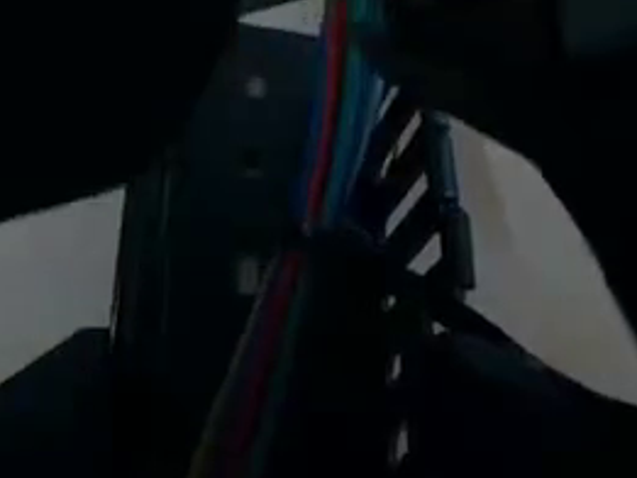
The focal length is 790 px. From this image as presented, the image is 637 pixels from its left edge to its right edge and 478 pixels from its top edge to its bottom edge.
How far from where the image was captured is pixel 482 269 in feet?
0.611

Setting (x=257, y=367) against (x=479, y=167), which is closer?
(x=257, y=367)

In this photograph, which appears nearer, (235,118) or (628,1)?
(628,1)

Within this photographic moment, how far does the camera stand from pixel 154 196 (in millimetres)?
120

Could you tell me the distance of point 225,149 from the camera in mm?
126

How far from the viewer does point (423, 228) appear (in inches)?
4.89

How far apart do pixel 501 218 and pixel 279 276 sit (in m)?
0.093

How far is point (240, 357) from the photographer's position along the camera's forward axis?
11.0 centimetres

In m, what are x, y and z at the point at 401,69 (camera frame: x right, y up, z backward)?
(0.008, 0.017, -0.084)

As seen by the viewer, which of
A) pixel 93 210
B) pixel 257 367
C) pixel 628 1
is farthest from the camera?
pixel 93 210

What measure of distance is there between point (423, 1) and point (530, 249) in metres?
0.127

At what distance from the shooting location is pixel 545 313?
0.185 m

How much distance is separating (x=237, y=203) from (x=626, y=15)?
6.6cm

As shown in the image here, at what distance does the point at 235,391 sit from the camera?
0.106 meters

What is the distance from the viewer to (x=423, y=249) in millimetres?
123

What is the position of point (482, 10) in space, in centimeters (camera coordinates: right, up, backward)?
(1.4, 2.0, -7.3)

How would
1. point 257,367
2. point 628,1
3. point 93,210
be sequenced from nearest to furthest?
point 628,1 < point 257,367 < point 93,210

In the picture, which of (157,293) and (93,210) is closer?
(157,293)

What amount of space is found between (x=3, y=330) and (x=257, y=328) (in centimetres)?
6.8

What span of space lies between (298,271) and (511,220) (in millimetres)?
93

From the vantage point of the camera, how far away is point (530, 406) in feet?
0.283

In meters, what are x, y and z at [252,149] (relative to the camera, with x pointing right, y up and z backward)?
(-0.011, 0.014, -0.127)
